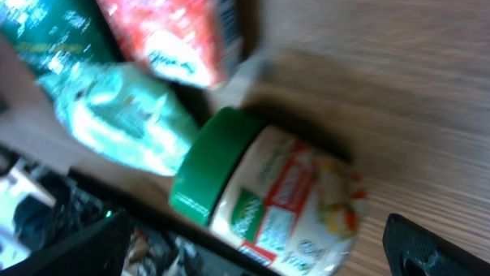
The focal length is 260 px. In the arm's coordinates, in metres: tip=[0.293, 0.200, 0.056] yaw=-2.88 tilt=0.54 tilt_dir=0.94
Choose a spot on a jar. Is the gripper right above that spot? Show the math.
Jar: at (274, 195)
Going straight down, the gripper lands at: (313, 113)
Offset right in the image ≈ -0.001 m
Offset up in the image ≈ -0.009 m
Image right, in the arm's axes = (cos(yaw), sin(yaw)) = (cos(-2.88), sin(-2.88)) = (-0.966, -0.259)
Image up, in the arm's axes = (-sin(yaw), cos(yaw)) = (0.259, -0.966)
Move = offset right · image right + offset up · image up = -0.001 · (-0.966, -0.259) + (-0.009) · (0.259, -0.966) = (-0.001, 0.009) m
New position = tip + move = (0.293, 0.200) + (-0.001, 0.009) = (0.292, 0.209) m
Distance to move = √((-0.001)² + 0.009²) = 0.009 m
Lined up (within 0.02 m)? 0.009 < 0.02, so yes
